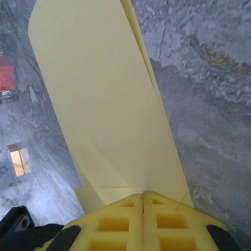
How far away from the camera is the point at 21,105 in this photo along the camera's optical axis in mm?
268

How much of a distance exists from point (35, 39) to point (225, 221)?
15.9cm

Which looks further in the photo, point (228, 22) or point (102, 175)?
point (102, 175)

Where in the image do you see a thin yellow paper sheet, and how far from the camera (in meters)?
(110,104), 0.096 meters

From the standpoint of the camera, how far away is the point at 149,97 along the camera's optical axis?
74 mm

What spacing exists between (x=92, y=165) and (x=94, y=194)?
0.025 metres

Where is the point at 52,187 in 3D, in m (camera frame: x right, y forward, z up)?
(-0.089, 0.256, -0.077)

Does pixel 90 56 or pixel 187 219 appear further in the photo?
pixel 90 56

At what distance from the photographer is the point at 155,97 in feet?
0.237

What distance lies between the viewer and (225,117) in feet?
0.175

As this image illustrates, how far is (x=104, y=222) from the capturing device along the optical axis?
7.2 cm

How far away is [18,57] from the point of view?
0.699 feet

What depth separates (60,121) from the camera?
15.6 centimetres

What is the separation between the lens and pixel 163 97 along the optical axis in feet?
0.229

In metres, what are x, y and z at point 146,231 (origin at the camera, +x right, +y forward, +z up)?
(0.006, 0.061, -0.032)

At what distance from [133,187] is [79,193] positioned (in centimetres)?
8.3

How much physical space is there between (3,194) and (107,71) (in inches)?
29.27

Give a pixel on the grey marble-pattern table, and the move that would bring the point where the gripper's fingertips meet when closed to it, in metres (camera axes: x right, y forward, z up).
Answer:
[245, 104], offset (0.021, -0.045, 0.041)

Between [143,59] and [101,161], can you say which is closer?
[143,59]
